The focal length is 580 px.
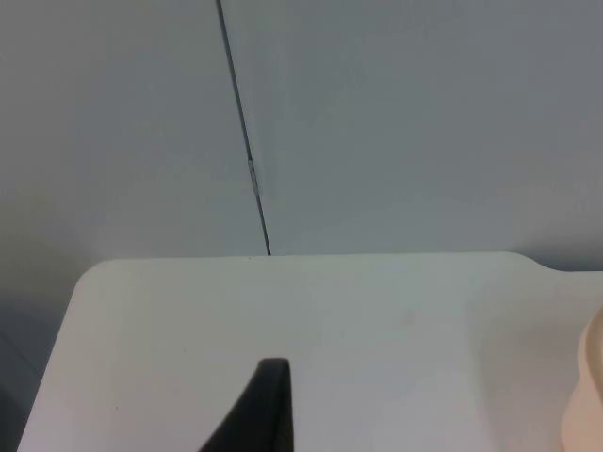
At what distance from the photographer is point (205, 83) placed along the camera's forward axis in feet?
1.569

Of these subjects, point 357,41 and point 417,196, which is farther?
point 417,196

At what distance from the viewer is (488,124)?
1.652 feet

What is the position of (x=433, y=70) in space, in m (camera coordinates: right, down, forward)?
(0.103, -0.133, 0.463)

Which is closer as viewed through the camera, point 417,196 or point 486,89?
point 486,89

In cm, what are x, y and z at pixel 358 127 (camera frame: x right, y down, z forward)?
(4.7, -9.6, 50.9)

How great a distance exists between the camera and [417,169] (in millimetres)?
545

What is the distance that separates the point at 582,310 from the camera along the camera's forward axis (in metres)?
0.577

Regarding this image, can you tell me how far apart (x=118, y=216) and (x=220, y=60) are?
0.229 meters

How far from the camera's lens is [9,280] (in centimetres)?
70.2

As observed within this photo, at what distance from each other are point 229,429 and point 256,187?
46.3 cm

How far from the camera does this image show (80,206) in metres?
0.599

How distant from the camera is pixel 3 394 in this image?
94.7 centimetres

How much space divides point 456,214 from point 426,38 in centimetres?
20.6

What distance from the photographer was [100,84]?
482mm

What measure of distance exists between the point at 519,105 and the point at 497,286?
0.200 m

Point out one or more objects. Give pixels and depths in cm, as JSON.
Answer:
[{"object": "box", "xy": [586, 396], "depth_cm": 41.7}]

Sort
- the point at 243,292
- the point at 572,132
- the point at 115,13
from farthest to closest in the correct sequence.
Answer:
1. the point at 243,292
2. the point at 572,132
3. the point at 115,13
